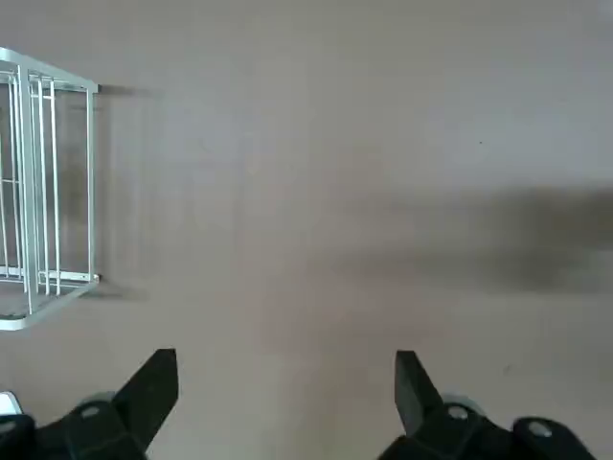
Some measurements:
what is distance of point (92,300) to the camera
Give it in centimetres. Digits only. 62.3
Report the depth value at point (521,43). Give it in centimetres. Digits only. 55.7
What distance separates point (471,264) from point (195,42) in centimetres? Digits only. 55.9
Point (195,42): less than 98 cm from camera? Yes
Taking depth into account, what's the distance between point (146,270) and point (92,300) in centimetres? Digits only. 10.8
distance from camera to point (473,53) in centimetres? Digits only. 55.9
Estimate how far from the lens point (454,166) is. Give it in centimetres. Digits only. 58.9
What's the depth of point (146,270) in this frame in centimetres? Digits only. 61.4
